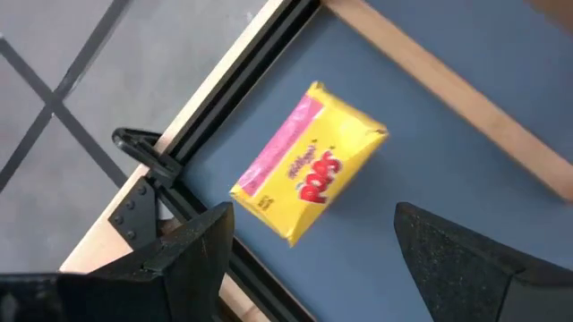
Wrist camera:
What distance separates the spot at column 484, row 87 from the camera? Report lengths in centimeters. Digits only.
21.9
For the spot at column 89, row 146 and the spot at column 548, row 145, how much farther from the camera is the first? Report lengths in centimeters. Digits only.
111.7
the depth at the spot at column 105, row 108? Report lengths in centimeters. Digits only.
130.0
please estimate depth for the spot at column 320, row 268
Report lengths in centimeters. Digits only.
25.1
